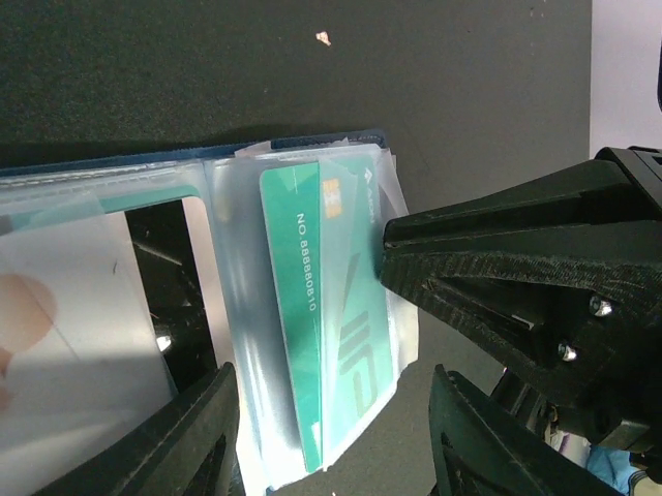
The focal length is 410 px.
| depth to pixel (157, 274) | 8 centimetres |
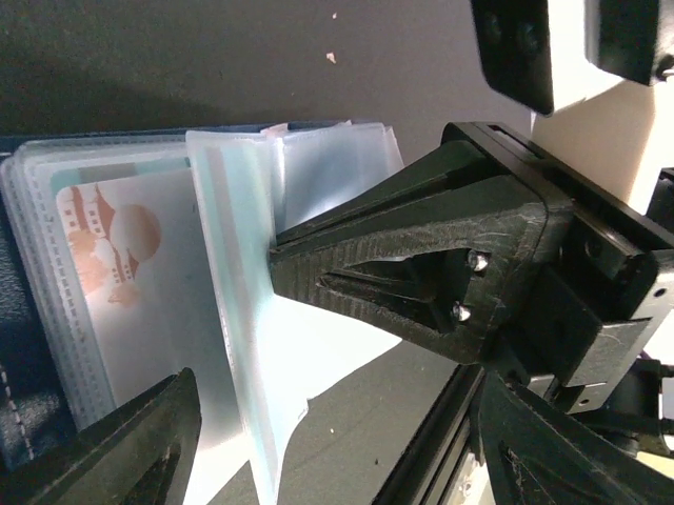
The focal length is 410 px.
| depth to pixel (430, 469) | 29 centimetres |
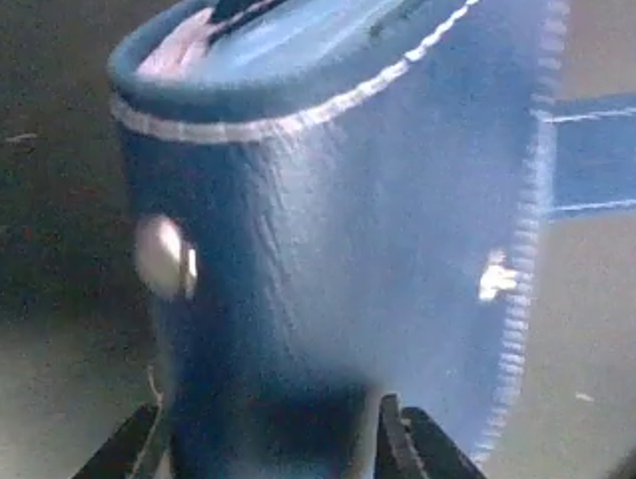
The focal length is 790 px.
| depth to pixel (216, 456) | 8 centimetres |
